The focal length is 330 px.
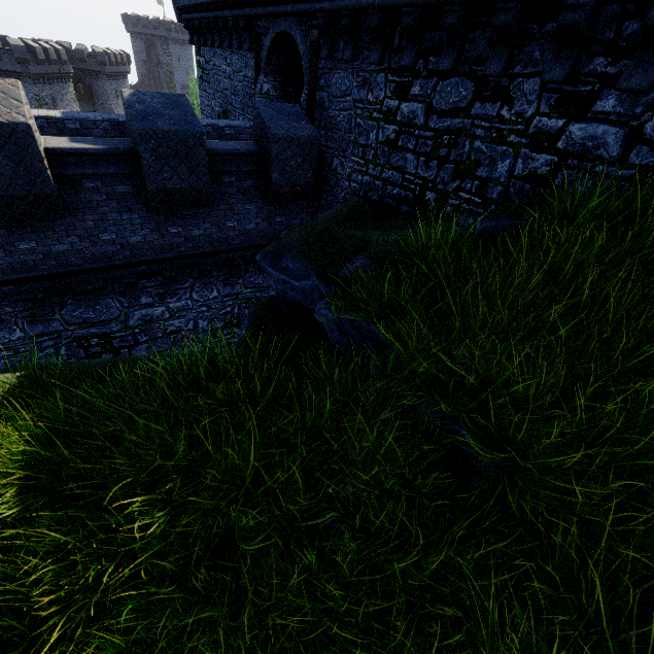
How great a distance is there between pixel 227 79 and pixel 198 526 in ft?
54.8

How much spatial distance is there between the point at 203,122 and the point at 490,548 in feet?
43.7

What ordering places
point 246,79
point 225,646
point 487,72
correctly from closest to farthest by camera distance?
point 225,646, point 487,72, point 246,79

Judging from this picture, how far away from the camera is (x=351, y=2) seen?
22.8ft

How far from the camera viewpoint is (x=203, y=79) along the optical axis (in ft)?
52.8

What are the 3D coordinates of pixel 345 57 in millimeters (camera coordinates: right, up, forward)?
(443, 6369, 7779)

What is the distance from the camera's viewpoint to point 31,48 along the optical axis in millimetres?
40739

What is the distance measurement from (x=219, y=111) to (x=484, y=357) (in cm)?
1657

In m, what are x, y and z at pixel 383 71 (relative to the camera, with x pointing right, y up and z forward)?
(1.25, 5.59, 7.21)

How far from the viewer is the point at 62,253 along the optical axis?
297 inches

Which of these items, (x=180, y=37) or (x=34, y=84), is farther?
(x=180, y=37)

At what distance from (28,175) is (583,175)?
9380 mm

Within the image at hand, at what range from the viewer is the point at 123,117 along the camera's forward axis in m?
9.94

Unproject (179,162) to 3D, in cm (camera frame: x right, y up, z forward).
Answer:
(-326, 365, 731)

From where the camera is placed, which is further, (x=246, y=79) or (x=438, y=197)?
(x=246, y=79)

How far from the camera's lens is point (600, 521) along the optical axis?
2.51 meters

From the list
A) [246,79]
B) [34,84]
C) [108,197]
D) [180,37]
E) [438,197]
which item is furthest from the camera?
[180,37]

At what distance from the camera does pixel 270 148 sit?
8.35 m

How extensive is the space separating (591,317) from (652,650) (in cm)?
259

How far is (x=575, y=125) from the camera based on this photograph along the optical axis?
4.72 metres

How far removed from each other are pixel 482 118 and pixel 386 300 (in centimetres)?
402

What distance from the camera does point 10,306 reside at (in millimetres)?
7985
